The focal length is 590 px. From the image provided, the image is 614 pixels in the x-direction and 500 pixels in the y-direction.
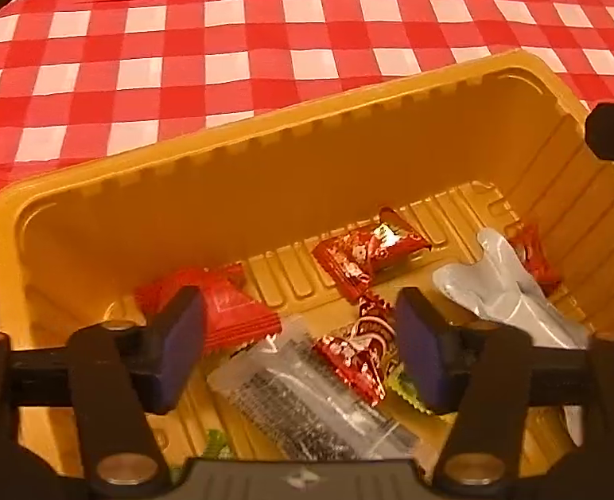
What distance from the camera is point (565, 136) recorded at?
265 mm

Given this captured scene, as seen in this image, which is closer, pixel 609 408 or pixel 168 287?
pixel 609 408

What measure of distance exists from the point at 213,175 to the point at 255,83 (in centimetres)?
12.3

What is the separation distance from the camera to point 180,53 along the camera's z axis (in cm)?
35.5

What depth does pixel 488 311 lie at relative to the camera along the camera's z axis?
253 mm

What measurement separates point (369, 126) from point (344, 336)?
0.304 ft

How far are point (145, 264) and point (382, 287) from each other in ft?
0.358

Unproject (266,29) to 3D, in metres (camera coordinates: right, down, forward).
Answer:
(-0.027, -0.143, 0.370)

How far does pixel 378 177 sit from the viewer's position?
282mm

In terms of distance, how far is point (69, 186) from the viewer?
0.722 feet

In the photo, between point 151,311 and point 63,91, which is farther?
point 63,91

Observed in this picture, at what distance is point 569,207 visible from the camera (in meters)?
0.272

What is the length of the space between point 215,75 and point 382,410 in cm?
22.0

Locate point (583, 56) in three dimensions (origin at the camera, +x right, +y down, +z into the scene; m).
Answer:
(0.204, -0.135, 0.384)

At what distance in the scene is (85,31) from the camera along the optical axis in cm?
36.2

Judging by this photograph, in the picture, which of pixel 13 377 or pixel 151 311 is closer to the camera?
pixel 13 377

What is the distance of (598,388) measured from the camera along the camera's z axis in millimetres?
80
